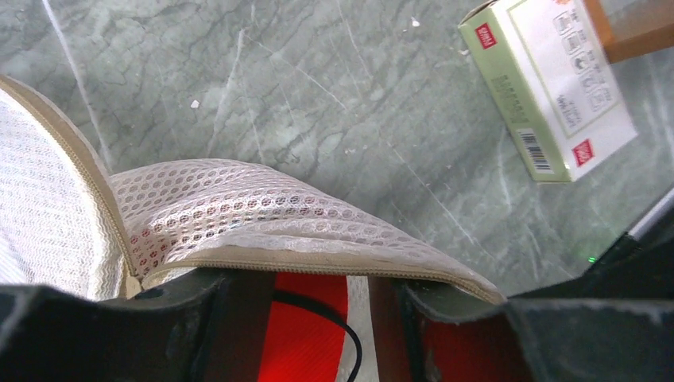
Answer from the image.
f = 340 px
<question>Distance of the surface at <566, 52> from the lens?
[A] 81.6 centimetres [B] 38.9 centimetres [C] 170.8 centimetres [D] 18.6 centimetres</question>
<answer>[D] 18.6 centimetres</answer>
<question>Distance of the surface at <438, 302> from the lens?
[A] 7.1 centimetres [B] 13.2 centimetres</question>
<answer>[A] 7.1 centimetres</answer>
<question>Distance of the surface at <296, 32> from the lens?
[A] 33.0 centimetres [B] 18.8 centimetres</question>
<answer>[B] 18.8 centimetres</answer>
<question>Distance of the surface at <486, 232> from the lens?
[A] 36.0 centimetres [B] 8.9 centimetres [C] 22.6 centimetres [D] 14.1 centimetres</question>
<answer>[C] 22.6 centimetres</answer>
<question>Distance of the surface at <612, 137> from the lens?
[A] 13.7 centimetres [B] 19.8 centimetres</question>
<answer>[B] 19.8 centimetres</answer>
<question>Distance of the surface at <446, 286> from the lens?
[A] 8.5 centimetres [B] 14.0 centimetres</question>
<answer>[A] 8.5 centimetres</answer>
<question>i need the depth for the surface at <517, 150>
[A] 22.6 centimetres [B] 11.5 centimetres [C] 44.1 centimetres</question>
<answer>[A] 22.6 centimetres</answer>
